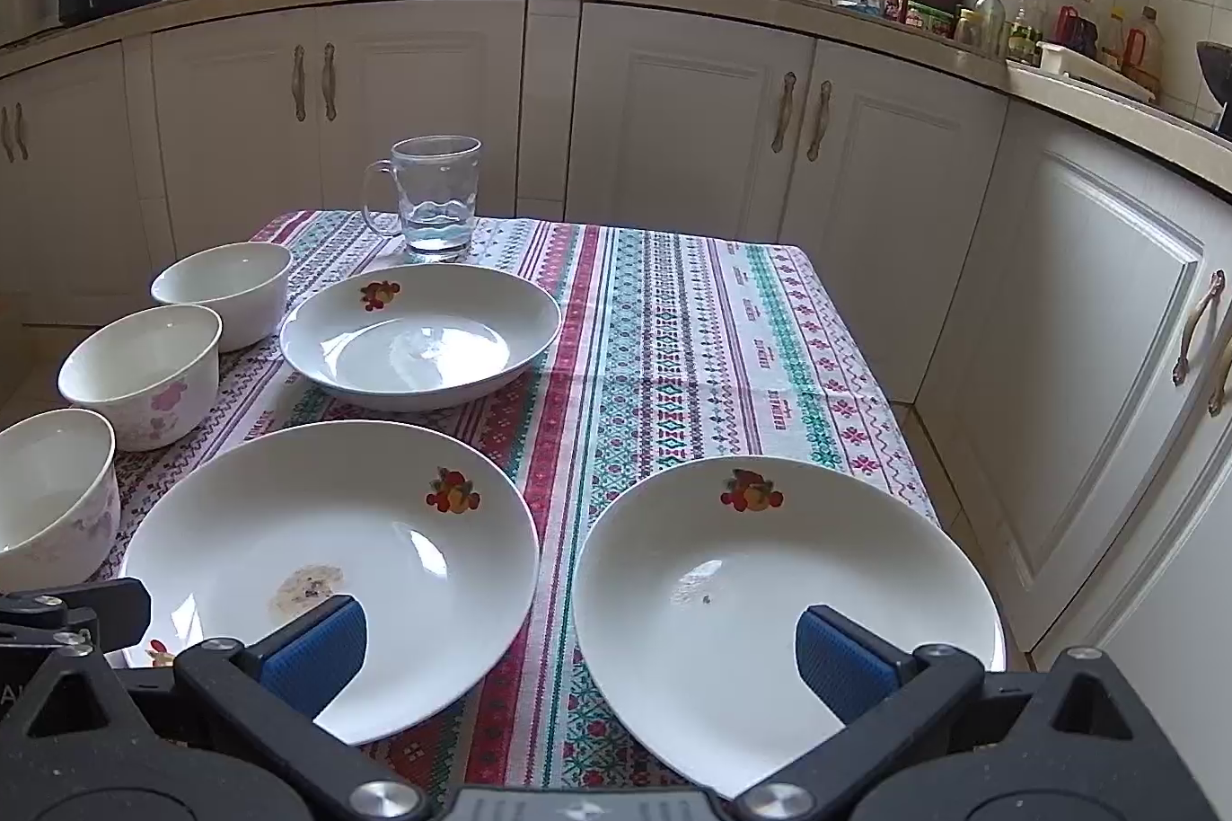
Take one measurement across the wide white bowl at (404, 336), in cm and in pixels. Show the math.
Actual size ~ 17.8 cm
Opposite edges: (283, 352), (561, 321)
Size in the image = sqrt((561 - 283)**2 + (352 - 321)**2) = 280 px
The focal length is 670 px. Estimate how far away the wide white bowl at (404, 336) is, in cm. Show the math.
Depth = focal length * actual size / size in the image = 670 * 17.8 / 280 = 42.6 cm
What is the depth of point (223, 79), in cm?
96.5
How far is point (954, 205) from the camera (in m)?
1.02
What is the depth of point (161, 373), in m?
0.38
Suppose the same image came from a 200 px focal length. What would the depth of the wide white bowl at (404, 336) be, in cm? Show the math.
Depth = focal length * actual size / size in the image = 200 * 17.8 / 280 = 12.7 cm
